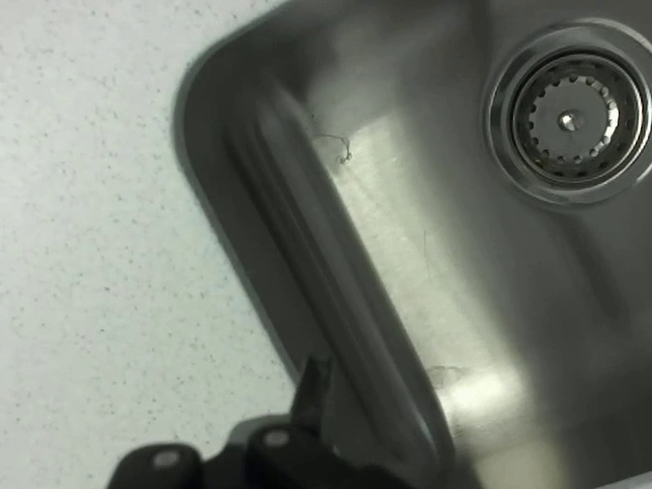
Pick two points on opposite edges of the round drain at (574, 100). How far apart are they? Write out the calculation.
Actual size ≈ 11.4 cm
Opposite edges: (543, 33), (617, 192)
Size in pixels = √((617 − 543)² + (192 − 33)²) = 175 px
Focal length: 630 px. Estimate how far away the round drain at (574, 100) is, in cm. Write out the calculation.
Distance from the camera = focal length × actual size ÷ size in pixels = 630 × 11.4 ÷ 175 = 41.0 cm
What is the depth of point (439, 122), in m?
0.426
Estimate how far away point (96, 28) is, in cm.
28.2
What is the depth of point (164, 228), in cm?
30.2
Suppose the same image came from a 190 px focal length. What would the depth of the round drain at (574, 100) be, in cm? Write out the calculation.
Distance from the camera = focal length × actual size ÷ size in pixels = 190 × 11.4 ÷ 175 = 12.4 cm
